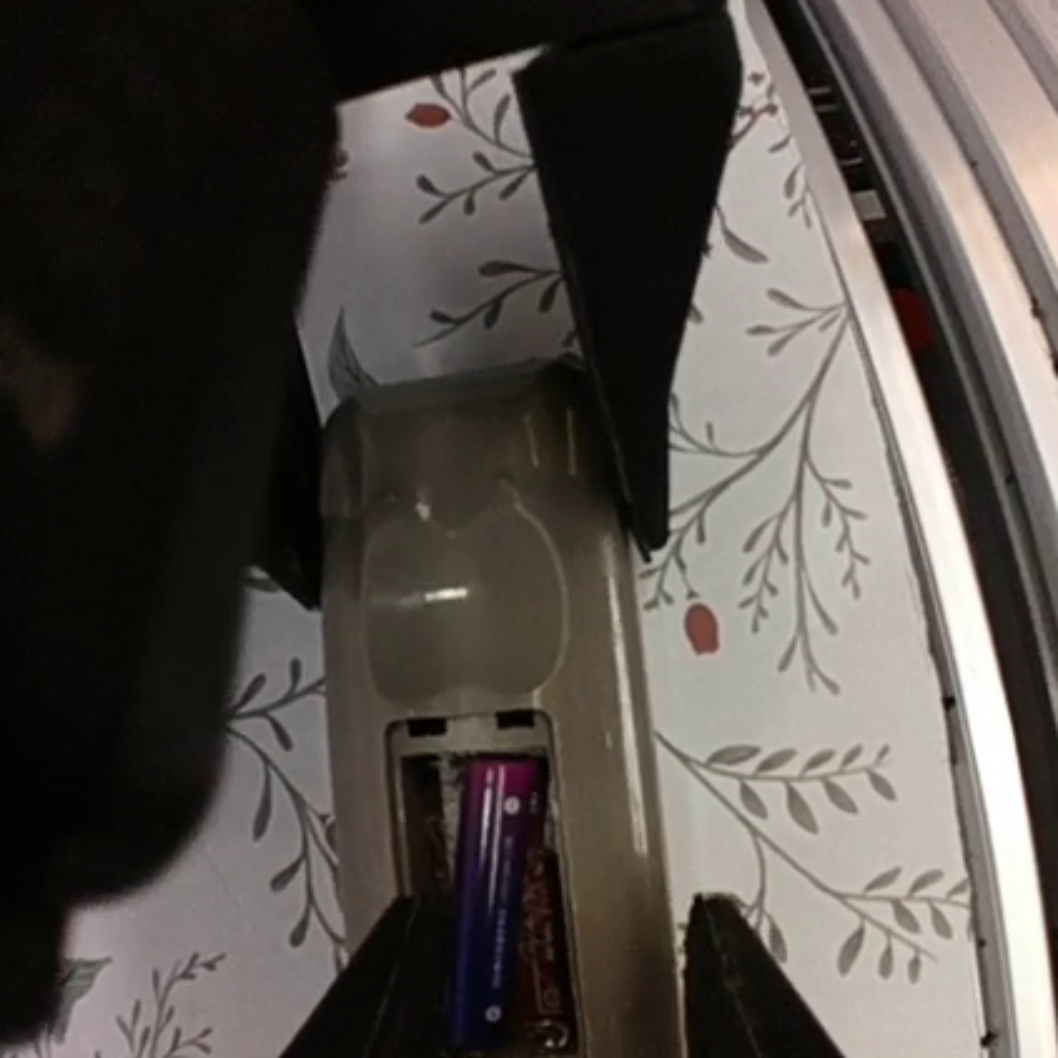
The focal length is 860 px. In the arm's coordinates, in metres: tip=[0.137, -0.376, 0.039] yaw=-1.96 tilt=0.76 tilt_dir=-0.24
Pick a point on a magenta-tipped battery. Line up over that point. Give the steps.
Magenta-tipped battery: pixel (502, 801)
Spot straight below the gripper: (573, 917)
Gap right in the image ≈ -0.011 m
Gap up in the image ≈ 0.015 m
Image right, in the arm's axes = (cos(yaw), sin(yaw)) = (cos(-1.96), sin(-1.96)) = (-0.379, -0.925)
Image up, in the arm's axes = (-sin(yaw), cos(yaw)) = (0.925, -0.379)
Move = gap right * image right + gap up * image up = -0.011 * (-0.379, -0.925) + 0.015 * (0.925, -0.379) = (0.018, 0.004) m
Target = tip + move = (0.137, -0.376) + (0.018, 0.004) = (0.155, -0.372) m
Distance to move = sqrt(0.018^2 + 0.004^2) = 0.018 m
Lined up already (within 0.02 m)? 0.018 < 0.02, so yes
